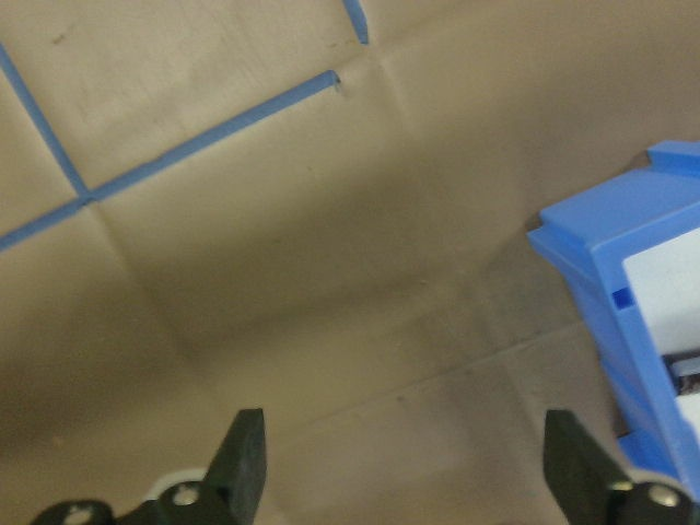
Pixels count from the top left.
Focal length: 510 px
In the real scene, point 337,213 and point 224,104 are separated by 11.0 cm, point to point.
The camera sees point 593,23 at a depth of 32.6 cm.
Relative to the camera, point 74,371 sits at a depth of 42.1 cm.
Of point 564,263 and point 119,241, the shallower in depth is point 564,263.
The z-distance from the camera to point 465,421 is 40.8 cm.
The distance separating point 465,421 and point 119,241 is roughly 30.6 cm.
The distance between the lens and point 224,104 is 35.5 cm.
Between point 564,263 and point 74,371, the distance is 38.7 cm.
